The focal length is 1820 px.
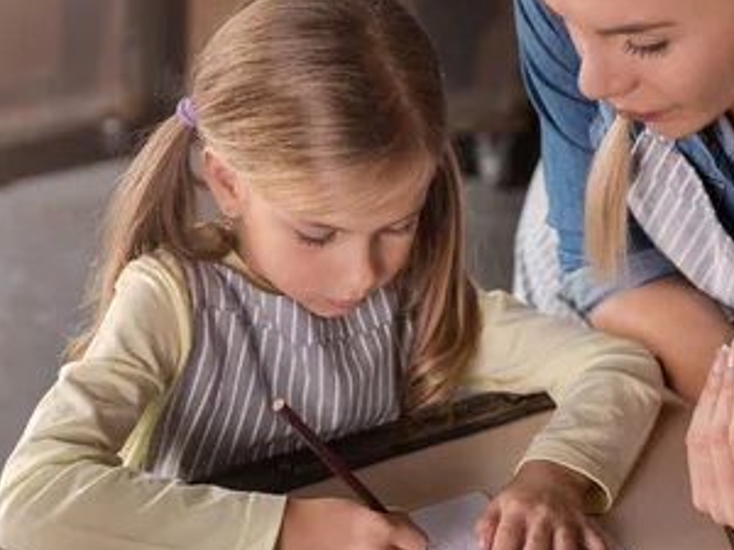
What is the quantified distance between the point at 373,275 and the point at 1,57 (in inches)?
109

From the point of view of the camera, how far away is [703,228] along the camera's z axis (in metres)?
1.60

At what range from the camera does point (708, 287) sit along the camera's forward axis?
1.61 metres

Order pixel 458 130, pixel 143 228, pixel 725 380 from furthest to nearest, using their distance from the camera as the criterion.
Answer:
pixel 458 130
pixel 143 228
pixel 725 380

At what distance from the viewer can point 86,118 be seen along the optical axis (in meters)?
4.06

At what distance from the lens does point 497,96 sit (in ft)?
13.4

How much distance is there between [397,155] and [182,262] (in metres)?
0.20

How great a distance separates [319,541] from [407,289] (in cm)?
38

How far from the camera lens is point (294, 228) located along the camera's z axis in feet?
4.43

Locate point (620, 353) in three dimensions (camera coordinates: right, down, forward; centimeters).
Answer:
(20, 6, 144)

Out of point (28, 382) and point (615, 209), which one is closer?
point (615, 209)

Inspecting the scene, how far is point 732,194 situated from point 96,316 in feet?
1.85

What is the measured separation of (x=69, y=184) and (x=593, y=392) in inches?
104

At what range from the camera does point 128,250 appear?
1.42 meters

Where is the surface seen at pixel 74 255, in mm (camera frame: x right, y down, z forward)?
(-556, -37, 3492)

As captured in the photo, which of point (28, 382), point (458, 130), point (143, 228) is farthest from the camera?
point (458, 130)

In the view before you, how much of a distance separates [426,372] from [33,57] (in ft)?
8.77

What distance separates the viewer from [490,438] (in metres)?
1.35

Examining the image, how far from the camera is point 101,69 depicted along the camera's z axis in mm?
4076

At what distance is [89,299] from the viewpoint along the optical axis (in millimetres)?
1471

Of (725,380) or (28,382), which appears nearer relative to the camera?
(725,380)

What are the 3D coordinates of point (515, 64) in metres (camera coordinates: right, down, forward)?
(0.34, -0.48, 4.17)
